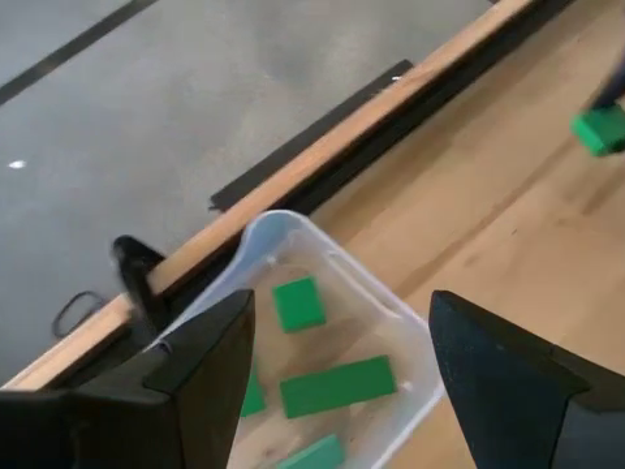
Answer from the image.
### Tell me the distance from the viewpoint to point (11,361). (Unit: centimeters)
114.0 cm.

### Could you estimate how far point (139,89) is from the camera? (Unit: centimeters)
137.2 cm.

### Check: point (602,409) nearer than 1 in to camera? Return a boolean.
False

